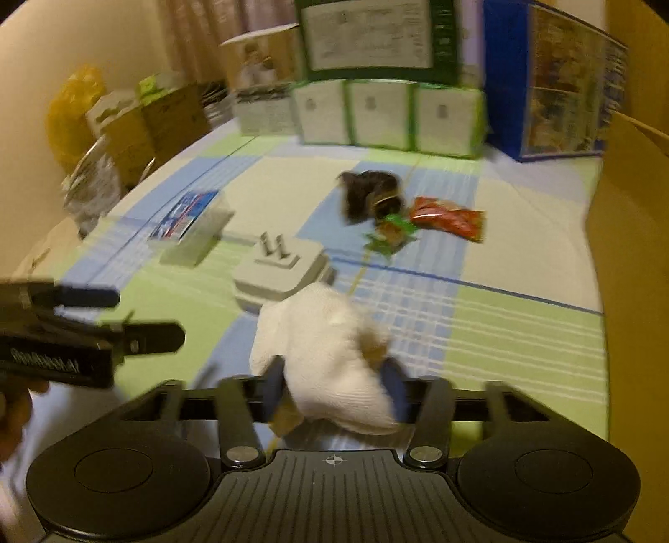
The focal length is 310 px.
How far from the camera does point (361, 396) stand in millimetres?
108

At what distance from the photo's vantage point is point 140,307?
0.242m

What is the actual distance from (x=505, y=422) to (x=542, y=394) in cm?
12.3

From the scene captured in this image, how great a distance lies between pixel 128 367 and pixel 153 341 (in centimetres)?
8.2

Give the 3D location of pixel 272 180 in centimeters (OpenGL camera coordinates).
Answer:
(-7.4, 13.2, -36.0)

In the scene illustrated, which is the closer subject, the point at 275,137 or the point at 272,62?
the point at 272,62

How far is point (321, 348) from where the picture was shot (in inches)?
4.67

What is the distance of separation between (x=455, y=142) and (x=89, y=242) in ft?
1.689

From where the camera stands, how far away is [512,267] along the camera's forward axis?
22.1 cm

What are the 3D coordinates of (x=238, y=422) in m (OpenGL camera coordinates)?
(-0.023, -0.033, -0.070)

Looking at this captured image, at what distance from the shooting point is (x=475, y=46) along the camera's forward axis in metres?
0.305

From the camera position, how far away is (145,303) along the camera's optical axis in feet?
0.803

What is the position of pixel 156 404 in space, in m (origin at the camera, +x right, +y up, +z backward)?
(-0.050, -0.033, -0.075)

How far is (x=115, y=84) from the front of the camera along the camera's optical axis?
1157 mm

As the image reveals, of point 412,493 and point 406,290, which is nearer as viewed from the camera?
point 412,493

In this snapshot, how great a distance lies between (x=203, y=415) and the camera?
8.4cm

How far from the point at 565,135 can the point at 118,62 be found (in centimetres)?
204.9

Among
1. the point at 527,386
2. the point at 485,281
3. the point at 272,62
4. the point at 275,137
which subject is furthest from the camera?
the point at 275,137

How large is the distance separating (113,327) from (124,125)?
3.880ft

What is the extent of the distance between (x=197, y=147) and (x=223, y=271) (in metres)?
0.384

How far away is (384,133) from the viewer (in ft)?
1.211

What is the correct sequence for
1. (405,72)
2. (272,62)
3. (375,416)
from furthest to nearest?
(272,62), (405,72), (375,416)

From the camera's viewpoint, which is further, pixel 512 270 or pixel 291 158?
pixel 291 158
